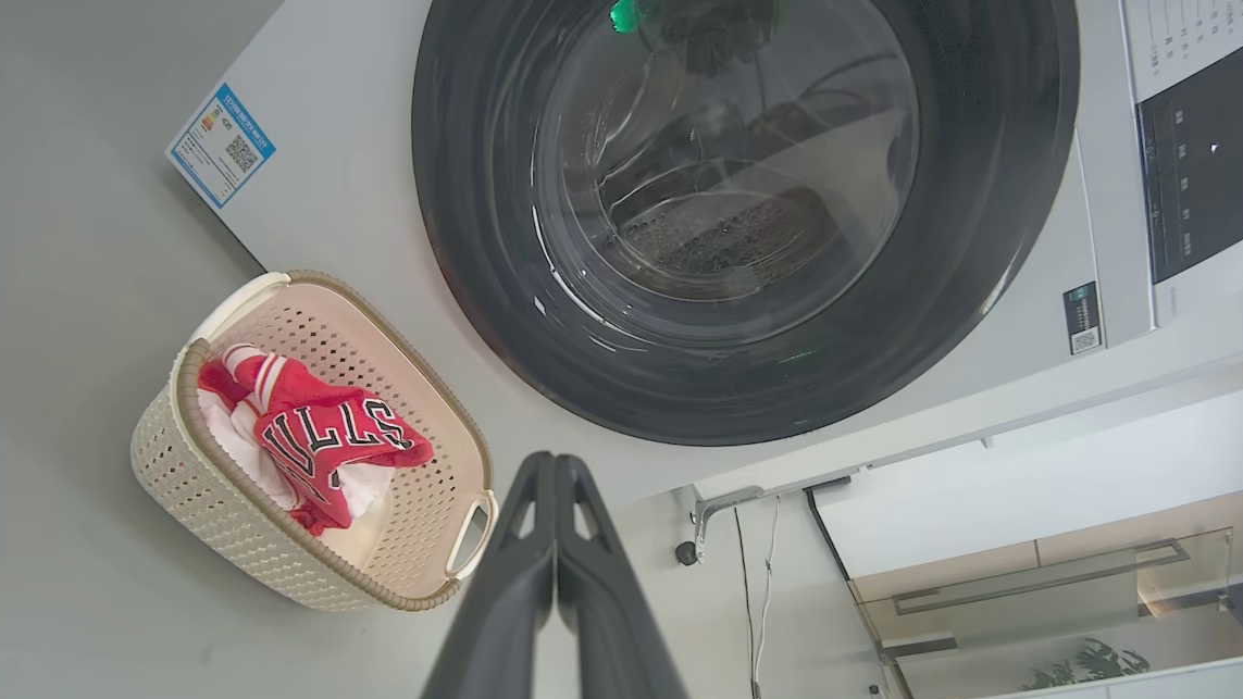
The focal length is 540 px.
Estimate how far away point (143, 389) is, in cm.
43.3
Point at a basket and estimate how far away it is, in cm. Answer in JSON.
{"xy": [295, 313], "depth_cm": 47.5}
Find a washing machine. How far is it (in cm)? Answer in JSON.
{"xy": [724, 224], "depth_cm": 47.0}
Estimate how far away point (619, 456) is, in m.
0.584
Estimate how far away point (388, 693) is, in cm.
51.4
